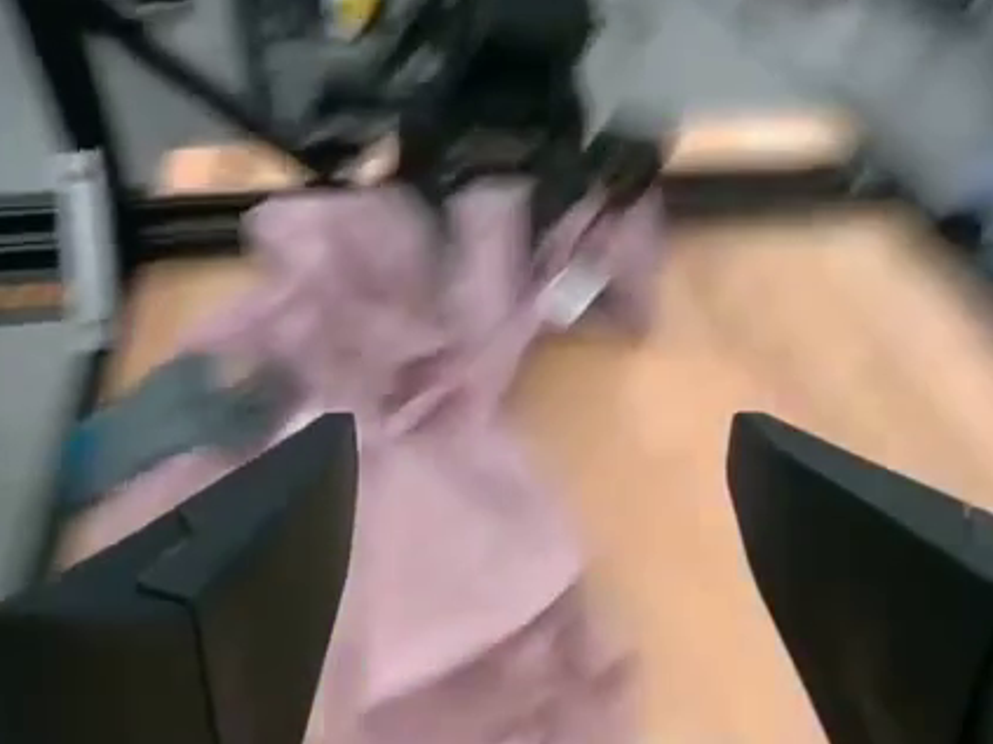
Prompt: Where does the grey garment located at (188,411) sit, left or right, with respect to the gripper?
Response: Left, no doubt.

Prompt: How far forward must the end effector still travel before its fingertips come level with the grey garment located at (188,411)?
Response: 330 mm more.

